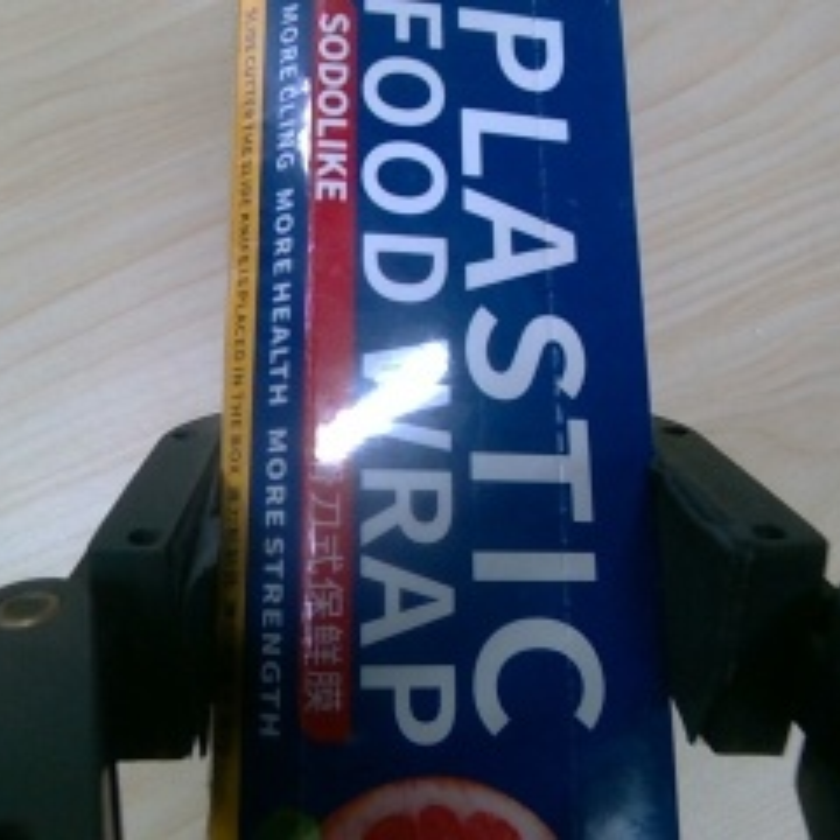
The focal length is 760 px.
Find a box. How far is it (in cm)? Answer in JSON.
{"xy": [446, 708], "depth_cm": 8.0}
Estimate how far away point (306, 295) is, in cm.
9.1
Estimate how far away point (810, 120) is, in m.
0.23
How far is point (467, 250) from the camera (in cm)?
9.4
